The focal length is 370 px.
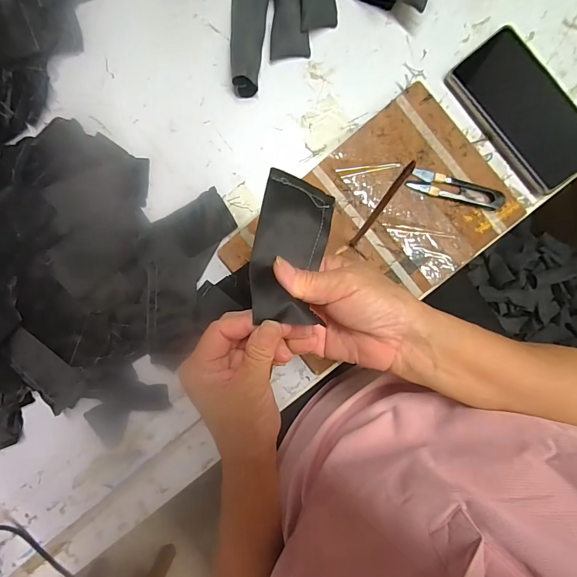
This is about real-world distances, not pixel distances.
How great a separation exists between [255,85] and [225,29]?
0.076 meters

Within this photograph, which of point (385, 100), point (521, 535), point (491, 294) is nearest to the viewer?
point (521, 535)

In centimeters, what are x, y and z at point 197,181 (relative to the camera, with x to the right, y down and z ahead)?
(-10.4, -11.9, 41.7)

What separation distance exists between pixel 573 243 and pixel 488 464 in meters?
0.849

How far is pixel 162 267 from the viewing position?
15.82 inches

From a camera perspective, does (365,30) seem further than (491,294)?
No

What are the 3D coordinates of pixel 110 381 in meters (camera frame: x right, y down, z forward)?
(-0.202, 0.106, 0.395)

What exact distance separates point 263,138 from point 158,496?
17.06 inches

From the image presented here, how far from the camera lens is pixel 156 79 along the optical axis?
424 mm

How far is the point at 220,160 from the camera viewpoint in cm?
41.8

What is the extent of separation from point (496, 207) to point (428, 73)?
0.157 metres

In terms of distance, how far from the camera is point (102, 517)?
0.414 meters

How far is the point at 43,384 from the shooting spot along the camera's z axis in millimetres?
380

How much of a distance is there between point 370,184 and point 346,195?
27mm

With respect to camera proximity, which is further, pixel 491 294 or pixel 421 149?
pixel 491 294

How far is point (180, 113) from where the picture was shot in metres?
0.421

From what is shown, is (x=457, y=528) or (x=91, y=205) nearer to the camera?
(x=457, y=528)

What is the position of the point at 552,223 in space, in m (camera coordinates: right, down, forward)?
(0.598, -0.143, 0.898)

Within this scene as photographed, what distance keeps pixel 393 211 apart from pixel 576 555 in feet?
1.006

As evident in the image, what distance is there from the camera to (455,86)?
0.410 m

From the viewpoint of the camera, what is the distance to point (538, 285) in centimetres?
87.9

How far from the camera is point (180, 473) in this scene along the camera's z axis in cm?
41.7

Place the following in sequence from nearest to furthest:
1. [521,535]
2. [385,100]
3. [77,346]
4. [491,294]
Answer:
[521,535]
[77,346]
[385,100]
[491,294]
